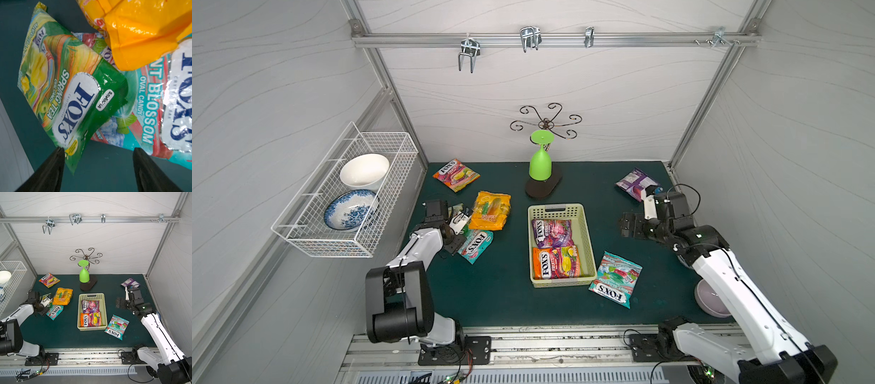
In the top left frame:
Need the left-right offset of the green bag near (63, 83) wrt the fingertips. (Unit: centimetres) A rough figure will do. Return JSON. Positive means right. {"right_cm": -4}
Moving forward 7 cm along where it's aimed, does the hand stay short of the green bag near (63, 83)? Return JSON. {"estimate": false}
